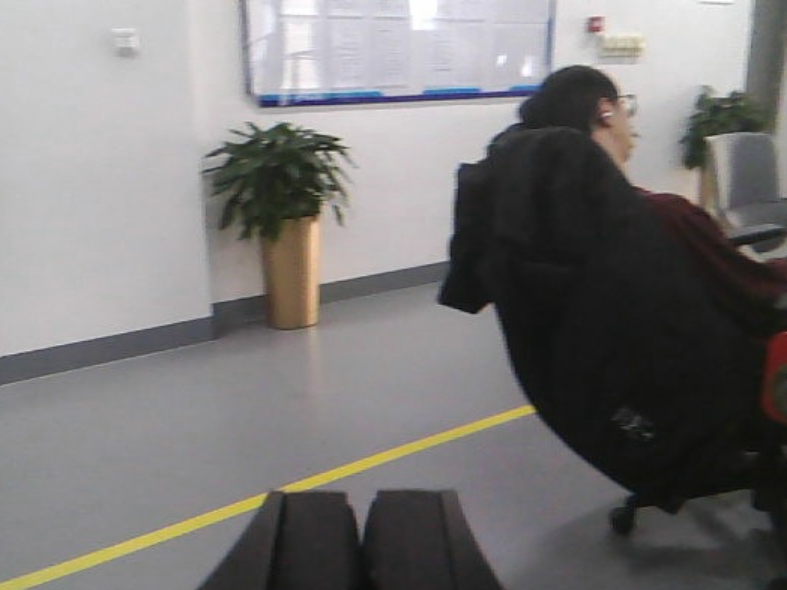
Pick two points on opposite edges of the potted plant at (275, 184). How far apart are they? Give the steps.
True size ≈ 79.8 cm
Edge pixels: (267, 293), (281, 123)
Apparent size = √((281 - 267)² + (293 - 123)²) = 171 px
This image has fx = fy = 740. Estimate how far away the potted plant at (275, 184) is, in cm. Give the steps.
Depth = focal length · true size / apparent size = 740 · 79.8 / 171 = 345.3 cm
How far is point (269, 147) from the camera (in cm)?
332.6
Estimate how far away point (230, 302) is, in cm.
356.9
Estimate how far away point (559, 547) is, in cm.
169.8
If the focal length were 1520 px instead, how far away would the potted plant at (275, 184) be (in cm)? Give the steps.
Depth = focal length · true size / apparent size = 1520 · 79.8 / 171 = 709.3 cm
